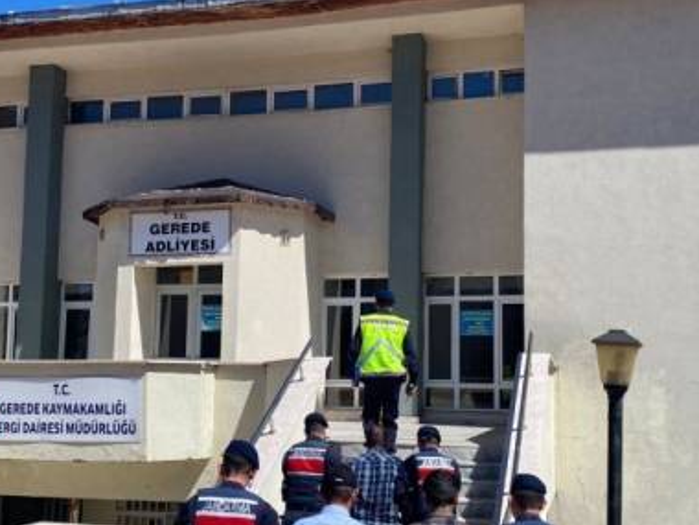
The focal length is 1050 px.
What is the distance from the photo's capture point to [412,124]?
16.6m

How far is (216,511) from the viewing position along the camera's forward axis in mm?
5514

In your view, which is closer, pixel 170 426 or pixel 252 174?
pixel 170 426

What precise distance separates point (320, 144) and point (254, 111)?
1439mm

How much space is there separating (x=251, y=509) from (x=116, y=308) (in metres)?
11.7

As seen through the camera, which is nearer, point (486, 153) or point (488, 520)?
point (488, 520)

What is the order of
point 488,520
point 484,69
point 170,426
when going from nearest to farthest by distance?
point 488,520, point 170,426, point 484,69

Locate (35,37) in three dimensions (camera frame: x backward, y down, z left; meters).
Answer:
(-17.70, -3.78, 5.28)

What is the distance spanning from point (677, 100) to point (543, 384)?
15.1ft

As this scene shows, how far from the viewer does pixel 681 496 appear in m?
13.4

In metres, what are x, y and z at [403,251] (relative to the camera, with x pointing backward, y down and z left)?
(-16.43, -0.17, -0.85)

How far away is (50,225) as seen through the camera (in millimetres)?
18275

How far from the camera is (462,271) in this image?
650 inches

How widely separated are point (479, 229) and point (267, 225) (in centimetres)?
331

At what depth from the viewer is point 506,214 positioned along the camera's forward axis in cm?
1637

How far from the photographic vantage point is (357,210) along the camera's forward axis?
1709 centimetres

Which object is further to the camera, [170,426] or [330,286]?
[330,286]

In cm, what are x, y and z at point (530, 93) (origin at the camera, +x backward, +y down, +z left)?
(-1507, -241, -258)

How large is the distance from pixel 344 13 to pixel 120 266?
5.33 metres

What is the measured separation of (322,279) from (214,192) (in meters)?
2.35

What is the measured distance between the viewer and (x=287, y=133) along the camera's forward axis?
17576mm

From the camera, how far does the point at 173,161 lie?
59.1 ft

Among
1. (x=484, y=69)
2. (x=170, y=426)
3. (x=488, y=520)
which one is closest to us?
(x=488, y=520)
